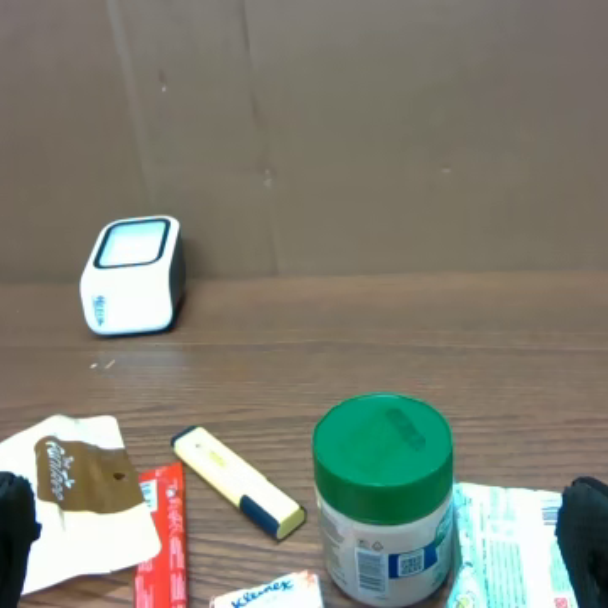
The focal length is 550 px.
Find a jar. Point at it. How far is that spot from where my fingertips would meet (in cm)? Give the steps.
Where the fingertips would meet: pixel (297, 503), depth: about 9.5 cm
Jar: pixel (380, 439), depth: about 25.1 cm
Forward = object depth - fingertip depth = 25.1 - 9.5 = 15.6 cm
Right of the fingertips: about 3.8 cm
Down from the fingertips: about 2.8 cm
Straight-line distance = sqrt(forward^2 + right^2 + down^2) = sqrt(15.6^2 + 3.8^2 + 2.8^2) = 16.3 cm
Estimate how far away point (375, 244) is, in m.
0.618
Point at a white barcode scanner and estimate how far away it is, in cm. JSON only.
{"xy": [132, 276], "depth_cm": 53.2}
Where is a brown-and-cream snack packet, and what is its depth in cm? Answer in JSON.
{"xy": [70, 456], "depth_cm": 35.1}
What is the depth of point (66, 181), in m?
0.661
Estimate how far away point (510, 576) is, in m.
0.258
